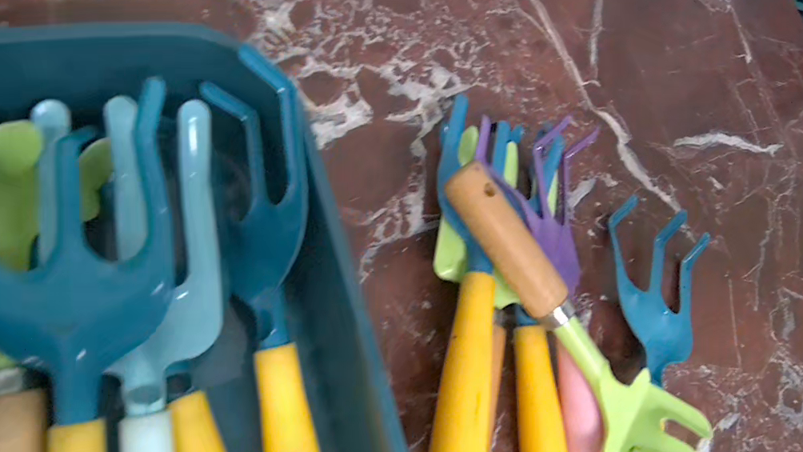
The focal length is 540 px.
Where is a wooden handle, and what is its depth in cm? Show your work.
Position in the image: (482, 208)
Edge pixels: (458, 173), (555, 309)
Size in pixels = √((555 − 458)² + (309 − 173)²) = 167 px
Actual size ≈ 8.0 cm
Distance = focal length × actual size / size in pixels = 540 × 8.0 / 167 = 25.9 cm
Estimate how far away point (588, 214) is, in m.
0.360
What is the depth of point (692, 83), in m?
0.442
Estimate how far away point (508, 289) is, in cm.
28.6
